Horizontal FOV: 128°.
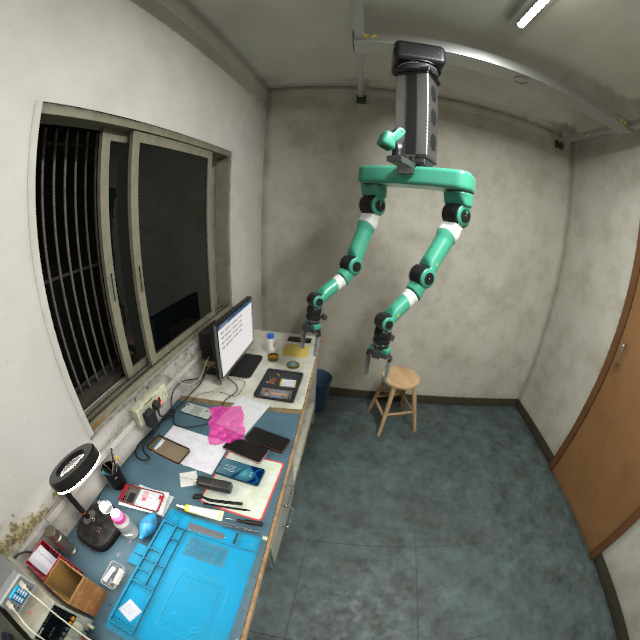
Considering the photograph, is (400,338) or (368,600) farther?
(400,338)

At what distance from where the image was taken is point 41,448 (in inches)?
17.32

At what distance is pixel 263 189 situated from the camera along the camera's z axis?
195.3 centimetres

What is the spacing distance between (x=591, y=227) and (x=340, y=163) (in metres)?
1.96

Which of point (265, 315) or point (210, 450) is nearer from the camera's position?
point (210, 450)

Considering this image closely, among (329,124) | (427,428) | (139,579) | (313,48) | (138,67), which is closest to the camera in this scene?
(139,579)

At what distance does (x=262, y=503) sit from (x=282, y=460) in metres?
0.20

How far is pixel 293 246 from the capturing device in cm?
208.6

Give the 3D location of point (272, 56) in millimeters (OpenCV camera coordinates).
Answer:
(-278, -1543, 1154)

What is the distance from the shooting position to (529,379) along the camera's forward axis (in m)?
2.15

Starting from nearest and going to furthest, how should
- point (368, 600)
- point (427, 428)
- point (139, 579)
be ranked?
1. point (139, 579)
2. point (368, 600)
3. point (427, 428)

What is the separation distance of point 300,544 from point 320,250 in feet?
6.32

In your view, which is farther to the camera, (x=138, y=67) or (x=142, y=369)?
(x=142, y=369)

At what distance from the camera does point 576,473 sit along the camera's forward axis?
121.1cm

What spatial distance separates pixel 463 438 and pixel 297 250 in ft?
6.52

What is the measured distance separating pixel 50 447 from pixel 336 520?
1.45 meters

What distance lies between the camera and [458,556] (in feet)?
3.48

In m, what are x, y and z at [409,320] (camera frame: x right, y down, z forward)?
(0.701, 0.004, 2.167)

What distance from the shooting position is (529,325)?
2013 millimetres

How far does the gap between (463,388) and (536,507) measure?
1269 millimetres

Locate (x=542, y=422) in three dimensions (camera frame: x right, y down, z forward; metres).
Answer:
(1.899, 0.875, 1.812)

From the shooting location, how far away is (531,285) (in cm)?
189.3

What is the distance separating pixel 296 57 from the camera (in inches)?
46.34
